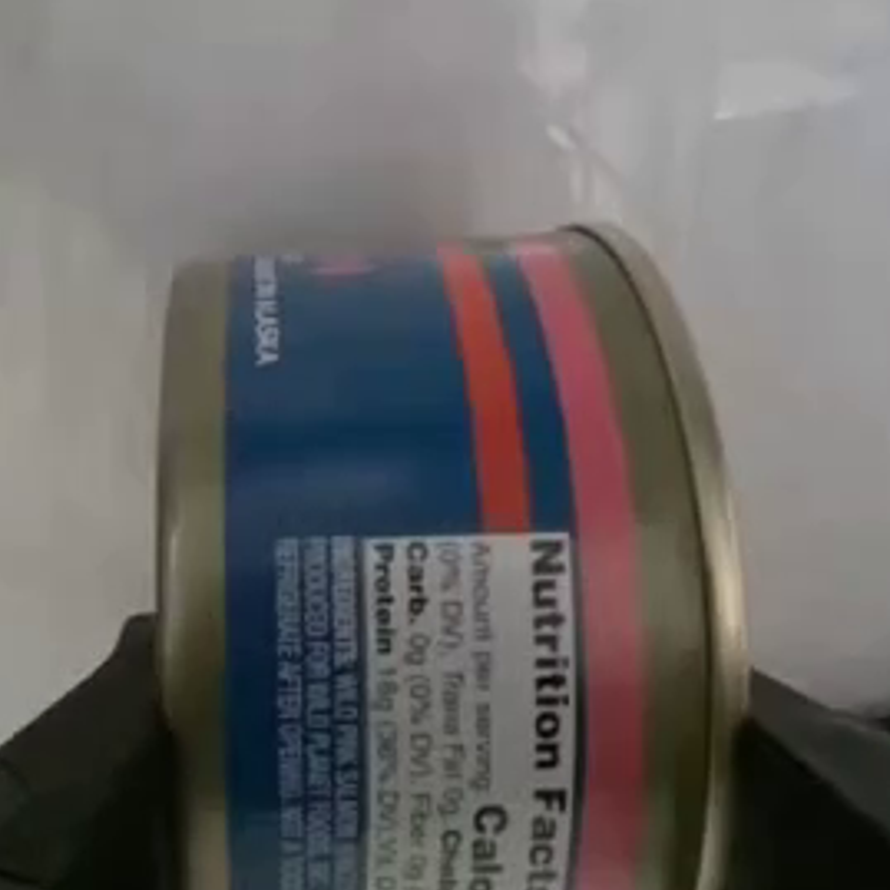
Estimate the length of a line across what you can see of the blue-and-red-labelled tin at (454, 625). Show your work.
Real size ≈ 4.5 cm
Opposite edges: (163, 625), (739, 625)
Size in pixels = 739 - 163 = 576 px
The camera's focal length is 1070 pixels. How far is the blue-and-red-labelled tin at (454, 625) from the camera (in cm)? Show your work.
Distance = focal length × real size / size in pixels = 1070 × 4.5 / 576 = 8.4 cm
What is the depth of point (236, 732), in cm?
8.2
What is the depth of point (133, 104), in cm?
13.5
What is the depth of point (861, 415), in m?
0.175
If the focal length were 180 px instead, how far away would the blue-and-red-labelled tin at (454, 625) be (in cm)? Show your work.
Distance = focal length × real size / size in pixels = 180 × 4.5 / 576 = 1.4 cm
